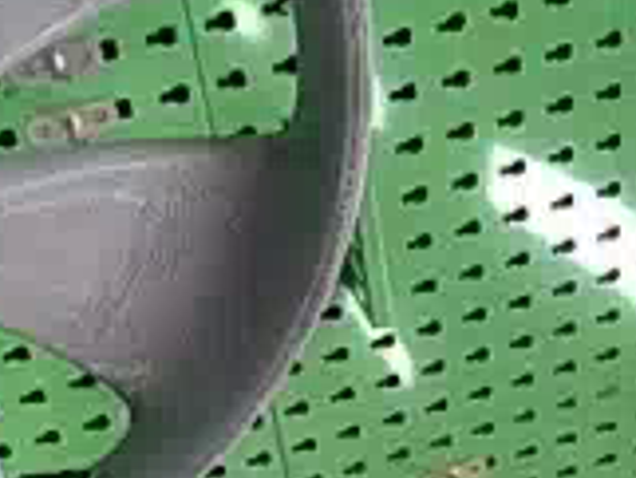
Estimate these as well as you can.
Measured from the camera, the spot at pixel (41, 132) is 688 mm away.
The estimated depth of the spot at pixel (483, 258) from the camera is 869 mm.
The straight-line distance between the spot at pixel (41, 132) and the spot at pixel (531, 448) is 644 mm.
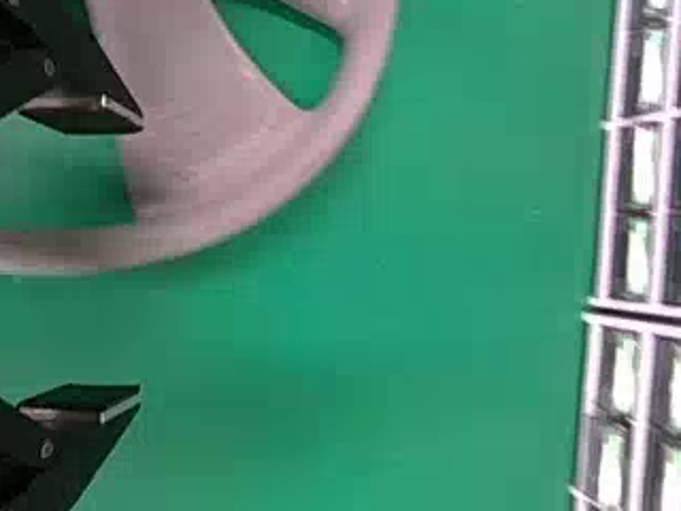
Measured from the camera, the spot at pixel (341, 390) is 335 mm away.
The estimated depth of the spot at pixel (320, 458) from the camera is 332 mm.
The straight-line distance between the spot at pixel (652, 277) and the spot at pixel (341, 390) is 271 mm.
